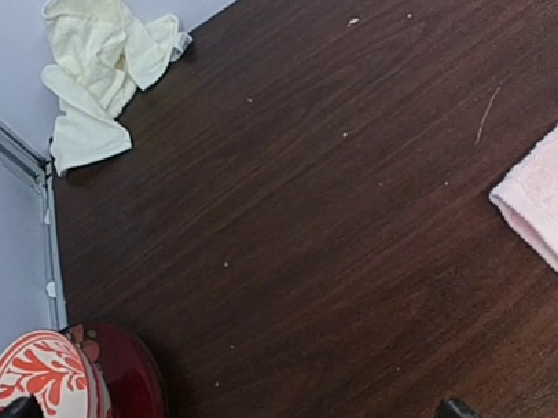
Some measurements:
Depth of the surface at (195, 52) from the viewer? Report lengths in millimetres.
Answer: Approximately 500 millimetres.
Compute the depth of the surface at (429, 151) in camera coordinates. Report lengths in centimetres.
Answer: Roughly 30.6 centimetres from the viewpoint.
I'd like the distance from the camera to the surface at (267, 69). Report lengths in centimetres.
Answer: Depth: 42.7 centimetres.
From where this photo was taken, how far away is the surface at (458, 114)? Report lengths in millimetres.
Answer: The surface at (458, 114) sits about 311 millimetres away.
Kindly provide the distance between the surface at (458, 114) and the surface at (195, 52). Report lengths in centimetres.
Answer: That's roughly 31.2 centimetres.
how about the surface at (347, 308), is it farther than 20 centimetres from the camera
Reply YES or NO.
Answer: YES
